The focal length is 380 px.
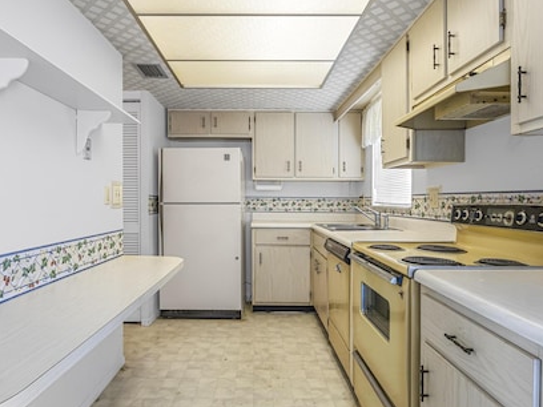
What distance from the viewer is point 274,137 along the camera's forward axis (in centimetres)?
414

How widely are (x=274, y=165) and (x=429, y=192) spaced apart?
72.6 inches

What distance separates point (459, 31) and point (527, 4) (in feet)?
1.41

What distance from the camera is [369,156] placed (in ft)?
13.5

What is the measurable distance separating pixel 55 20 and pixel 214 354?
2382 mm

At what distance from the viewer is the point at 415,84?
210 centimetres

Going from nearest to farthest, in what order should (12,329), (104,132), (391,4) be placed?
(12,329), (391,4), (104,132)

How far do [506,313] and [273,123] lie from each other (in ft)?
11.3

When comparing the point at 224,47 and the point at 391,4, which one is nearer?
the point at 391,4

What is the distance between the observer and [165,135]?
4101 mm

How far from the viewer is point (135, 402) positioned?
2.21 metres

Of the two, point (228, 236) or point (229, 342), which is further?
point (228, 236)

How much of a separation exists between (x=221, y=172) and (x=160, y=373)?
1825mm

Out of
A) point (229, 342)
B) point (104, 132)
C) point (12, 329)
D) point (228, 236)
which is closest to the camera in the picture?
point (12, 329)

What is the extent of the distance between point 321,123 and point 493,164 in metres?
2.38

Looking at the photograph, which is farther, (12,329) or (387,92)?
(387,92)

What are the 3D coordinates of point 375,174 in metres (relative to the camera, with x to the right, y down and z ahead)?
(1.03, -0.29, 3.86)

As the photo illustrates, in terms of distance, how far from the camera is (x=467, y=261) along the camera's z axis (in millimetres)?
1659

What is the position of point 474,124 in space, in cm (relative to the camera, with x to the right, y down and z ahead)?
(110, -44, 212)

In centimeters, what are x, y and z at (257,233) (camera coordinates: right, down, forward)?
(-15, 30, 388)

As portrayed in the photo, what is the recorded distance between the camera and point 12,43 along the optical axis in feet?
3.49

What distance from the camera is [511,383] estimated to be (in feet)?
3.06

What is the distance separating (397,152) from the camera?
244cm
